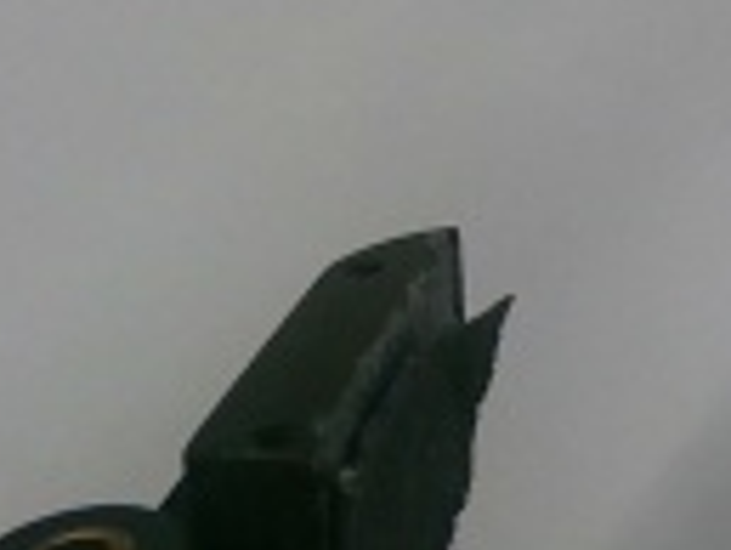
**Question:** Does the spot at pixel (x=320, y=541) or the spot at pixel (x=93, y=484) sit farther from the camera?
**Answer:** spot at pixel (x=93, y=484)

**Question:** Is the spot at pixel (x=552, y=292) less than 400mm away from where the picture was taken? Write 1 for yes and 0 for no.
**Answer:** 1

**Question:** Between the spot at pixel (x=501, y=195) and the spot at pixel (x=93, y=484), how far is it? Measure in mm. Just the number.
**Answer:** 72

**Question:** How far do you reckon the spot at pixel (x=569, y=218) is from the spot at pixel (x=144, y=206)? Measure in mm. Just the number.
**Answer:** 66

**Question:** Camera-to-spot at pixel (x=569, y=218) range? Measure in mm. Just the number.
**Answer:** 195

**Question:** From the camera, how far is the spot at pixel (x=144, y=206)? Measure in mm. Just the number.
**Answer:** 205

